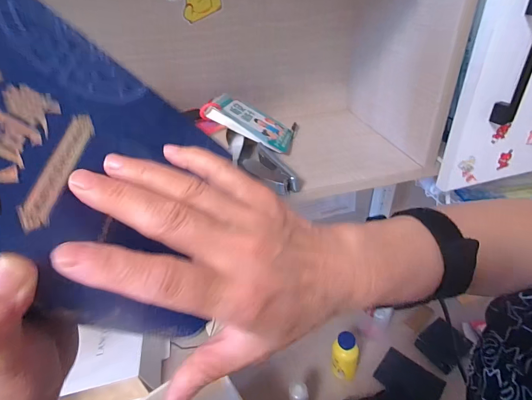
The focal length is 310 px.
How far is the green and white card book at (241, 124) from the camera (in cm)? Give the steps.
Endpoints: (202, 105), (291, 146)
Physical size ≈ 16.7 cm
Apparent size = √((291 - 202)² + (146 - 105)²) = 98 px
Distance = focal length × physical size / apparent size = 310 × 16.7 / 98 = 52.8 cm
